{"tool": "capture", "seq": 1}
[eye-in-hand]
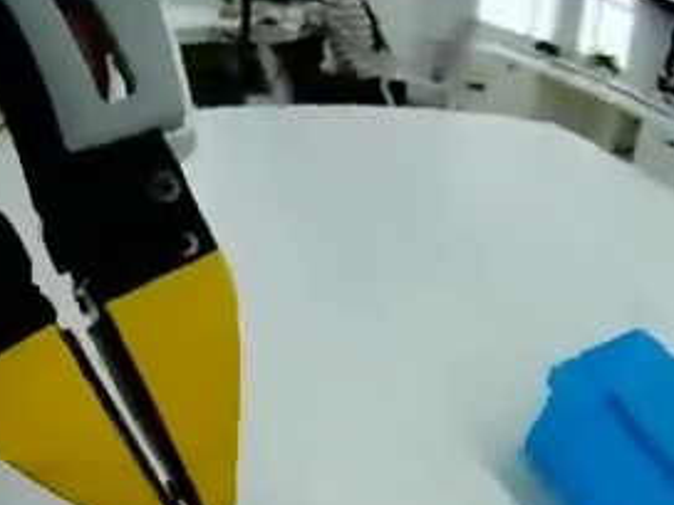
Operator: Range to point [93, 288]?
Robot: Around 7.4 cm.
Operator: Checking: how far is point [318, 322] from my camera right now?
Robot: Around 32.7 cm.
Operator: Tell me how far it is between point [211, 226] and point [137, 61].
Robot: Around 34.4 cm.
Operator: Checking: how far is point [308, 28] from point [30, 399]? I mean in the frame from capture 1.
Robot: Around 247.8 cm.
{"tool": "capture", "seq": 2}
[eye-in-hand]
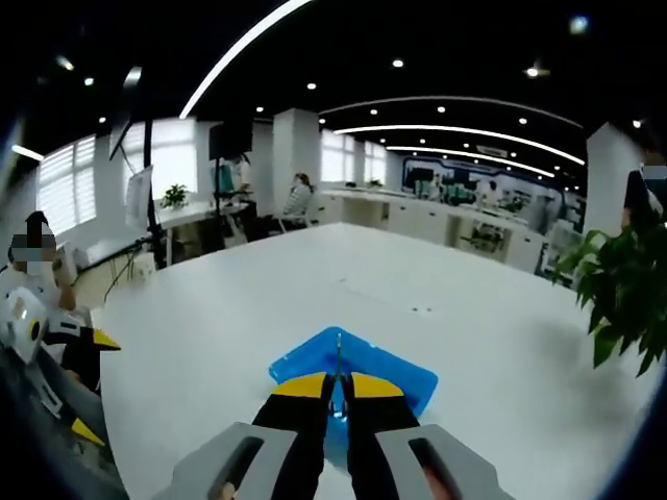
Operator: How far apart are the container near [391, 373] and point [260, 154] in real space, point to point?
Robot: Around 486.9 cm.
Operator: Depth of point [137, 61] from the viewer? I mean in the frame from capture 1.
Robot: Around 7.7 cm.
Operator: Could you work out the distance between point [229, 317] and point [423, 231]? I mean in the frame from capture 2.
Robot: Around 244.1 cm.
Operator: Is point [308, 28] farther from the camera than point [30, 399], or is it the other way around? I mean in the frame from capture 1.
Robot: Point [308, 28].
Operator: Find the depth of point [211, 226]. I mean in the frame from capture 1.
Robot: Around 41.4 cm.
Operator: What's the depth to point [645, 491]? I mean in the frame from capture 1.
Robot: Around 19.4 cm.
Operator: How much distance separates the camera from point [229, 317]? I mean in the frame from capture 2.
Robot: Around 39.0 cm.
